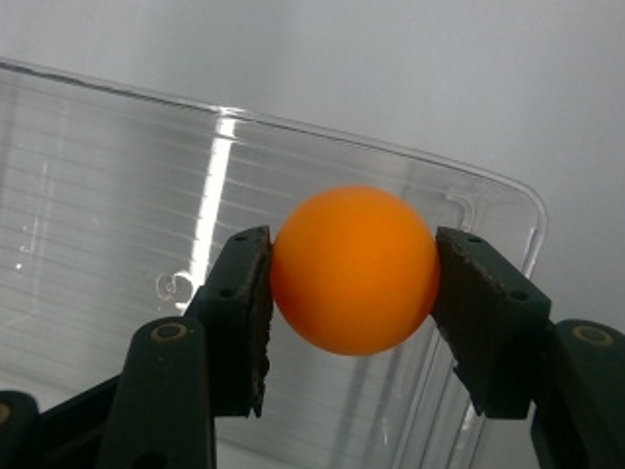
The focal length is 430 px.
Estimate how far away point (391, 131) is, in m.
0.191
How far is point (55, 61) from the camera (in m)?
0.206
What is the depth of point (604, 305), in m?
0.188
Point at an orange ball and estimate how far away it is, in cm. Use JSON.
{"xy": [354, 268], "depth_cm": 7.8}
